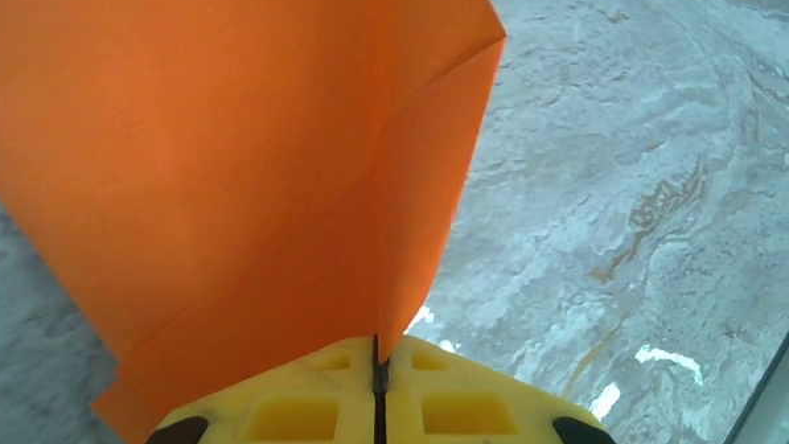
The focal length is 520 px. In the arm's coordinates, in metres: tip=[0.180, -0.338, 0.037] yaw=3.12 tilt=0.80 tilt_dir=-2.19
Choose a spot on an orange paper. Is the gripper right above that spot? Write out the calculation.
Orange paper: pixel (221, 64)
Spot straight below the gripper: (320, 347)
Gap right in the image ≈ -0.026 m
Gap up in the image ≈ 0.060 m
Image right, in the arm's axes = (cos(yaw), sin(yaw)) = (cos(3.12), sin(3.12)) = (-1.000, 0.022)
Image up, in the arm's axes = (-sin(yaw), cos(yaw)) = (-0.022, -1.000)
Move = gap right × image right + gap up × image up = -0.026 × (-1.000, 0.022) + 0.060 × (-0.022, -1.000) = (0.025, -0.061) m
New position = tip + move = (0.180, -0.338) + (0.025, -0.061) = (0.205, -0.399) m
Distance to move = √(0.025² + (-0.061)²) = 0.066 m
Lined up (within 0.02 m)? 0.066 ≥ 0.02, so no
